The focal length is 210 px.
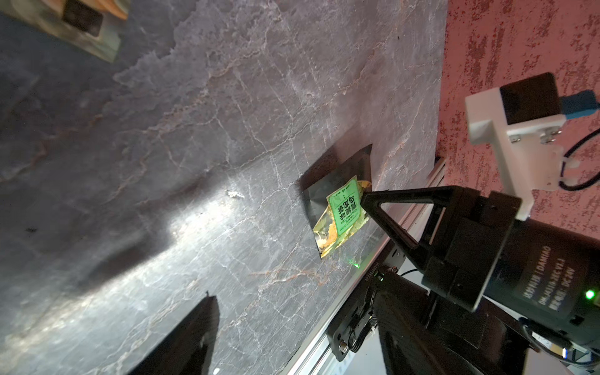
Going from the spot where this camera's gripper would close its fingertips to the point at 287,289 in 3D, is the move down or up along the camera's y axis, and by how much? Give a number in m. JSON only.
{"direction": "down", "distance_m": 0.037}

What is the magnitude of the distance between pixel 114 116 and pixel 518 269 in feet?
0.718

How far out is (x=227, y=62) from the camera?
0.377 ft

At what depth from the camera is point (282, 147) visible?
0.501 feet

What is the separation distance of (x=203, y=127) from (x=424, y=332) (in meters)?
0.127

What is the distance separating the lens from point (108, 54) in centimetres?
8.3

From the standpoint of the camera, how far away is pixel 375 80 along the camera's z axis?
21.6 cm

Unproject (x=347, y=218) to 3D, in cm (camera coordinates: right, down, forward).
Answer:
(5.1, 3.1, 21.4)

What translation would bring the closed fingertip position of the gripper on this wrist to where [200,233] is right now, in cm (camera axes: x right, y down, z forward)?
(-5.7, -2.4, 2.9)

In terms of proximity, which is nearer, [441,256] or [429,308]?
[441,256]

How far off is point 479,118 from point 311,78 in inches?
4.92

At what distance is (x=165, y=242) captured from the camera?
0.112 m

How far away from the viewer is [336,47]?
0.168 m

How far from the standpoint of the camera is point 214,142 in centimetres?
11.9

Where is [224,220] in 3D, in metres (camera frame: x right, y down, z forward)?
(-0.046, 0.020, 0.134)

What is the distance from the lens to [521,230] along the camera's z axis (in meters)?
0.127

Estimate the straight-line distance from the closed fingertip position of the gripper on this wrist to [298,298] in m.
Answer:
0.121

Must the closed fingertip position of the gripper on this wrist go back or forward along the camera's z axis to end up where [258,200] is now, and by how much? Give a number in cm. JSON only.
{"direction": "forward", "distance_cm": 5.3}

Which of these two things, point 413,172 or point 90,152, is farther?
point 413,172

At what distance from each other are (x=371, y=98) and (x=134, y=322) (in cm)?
24.6

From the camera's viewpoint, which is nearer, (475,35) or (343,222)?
(343,222)

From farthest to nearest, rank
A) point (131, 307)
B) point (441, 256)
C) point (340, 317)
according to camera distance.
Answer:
point (340, 317)
point (441, 256)
point (131, 307)

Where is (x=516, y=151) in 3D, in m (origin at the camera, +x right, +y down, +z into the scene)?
(0.149, -0.022, 0.143)

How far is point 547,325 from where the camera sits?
0.116m

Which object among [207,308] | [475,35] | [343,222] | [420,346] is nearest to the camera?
[420,346]

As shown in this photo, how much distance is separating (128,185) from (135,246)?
0.094 ft

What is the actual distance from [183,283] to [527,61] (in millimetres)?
504
